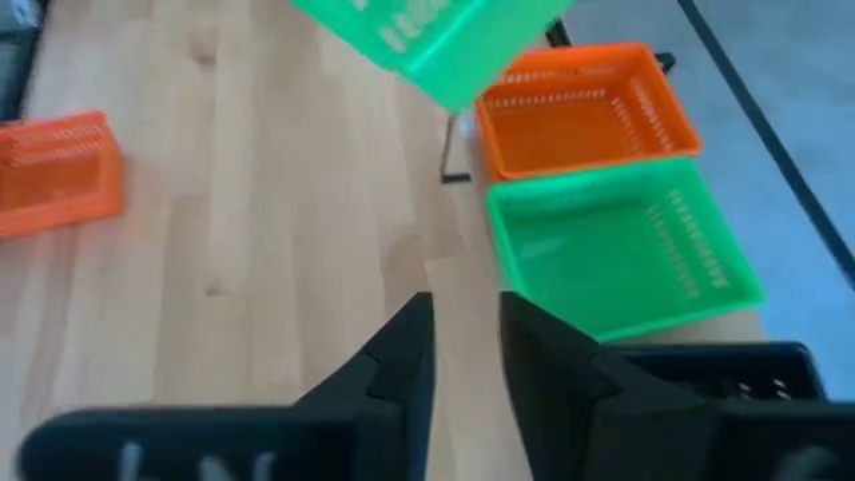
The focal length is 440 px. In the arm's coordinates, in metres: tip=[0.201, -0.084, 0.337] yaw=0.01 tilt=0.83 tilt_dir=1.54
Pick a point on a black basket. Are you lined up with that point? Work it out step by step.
Black basket: pixel (723, 372)
Where the gripper would land if it went straight down: (419, 420)
Gap right in the picture: about 0.186 m
Gap up in the picture: about 0.016 m
Picture right, in the arm's axes = (cos(yaw), sin(yaw)) = (cos(0.01), sin(0.01)) = (1.000, 0.010)
Picture up, in the arm's axes = (-sin(yaw), cos(yaw)) = (-0.010, 1.000)
Move = gap right * picture right + gap up * picture up = 0.186 * (1.000, 0.010) + 0.016 * (-0.010, 1.000) = (0.186, 0.018) m
Target = tip + move = (0.201, -0.084) + (0.186, 0.018) = (0.387, -0.066) m
Length of the move = sqrt(0.186^2 + 0.018^2) = 0.187 m
Lined up (within 0.02 m)? 0.187 >= 0.02, so no
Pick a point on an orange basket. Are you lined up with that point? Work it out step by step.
Orange basket: pixel (585, 108)
Where the gripper would land if it went straight down: (419, 420)
Gap right in the picture: about 0.138 m
Gap up in the picture: about 0.245 m
Picture right, in the arm's axes = (cos(yaw), sin(yaw)) = (cos(0.01), sin(0.01)) = (1.000, 0.010)
Picture up, in the arm's axes = (-sin(yaw), cos(yaw)) = (-0.010, 1.000)
Move = gap right * picture right + gap up * picture up = 0.138 * (1.000, 0.010) + 0.245 * (-0.010, 1.000) = (0.136, 0.246) m
Target = tip + move = (0.201, -0.084) + (0.136, 0.246) = (0.337, 0.162) m
Length of the move = sqrt(0.136^2 + 0.246^2) = 0.281 m
Lined up (within 0.02 m)? 0.281 >= 0.02, so no
